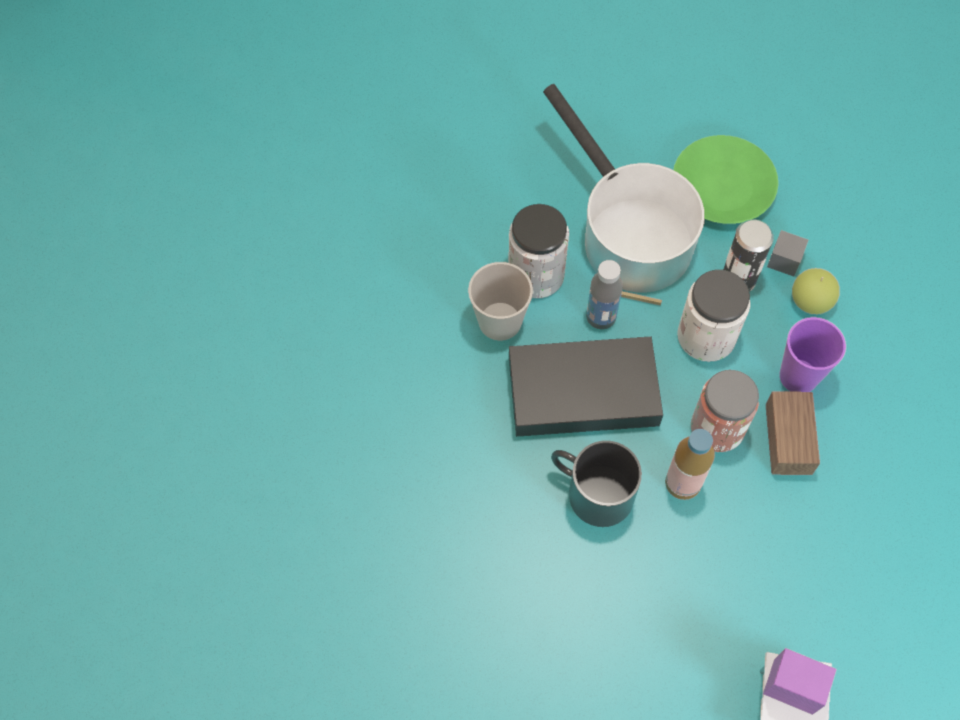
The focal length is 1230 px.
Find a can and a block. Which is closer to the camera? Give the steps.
Can: at (749, 251), depth ≈ 173.5 cm
Block: at (799, 681), depth ≈ 147.6 cm
Depths: 147.6 < 173.5
Closer: block
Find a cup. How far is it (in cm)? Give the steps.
Pixel: (500, 299)
Edges: (484, 333), (510, 264)
Size in pixels = sqrt((510 - 484)^2 + (333 - 264)^2) = 74 px
Physical size ≈ 10.7 cm
Depth = focal length * physical size / size in pixels = 1230 * 10.7 / 74 = 177.9 cm
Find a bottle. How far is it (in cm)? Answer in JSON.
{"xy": [604, 296], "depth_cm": 173.7}
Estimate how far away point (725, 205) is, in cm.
191.3
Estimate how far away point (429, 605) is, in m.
1.65
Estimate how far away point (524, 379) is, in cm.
174.7
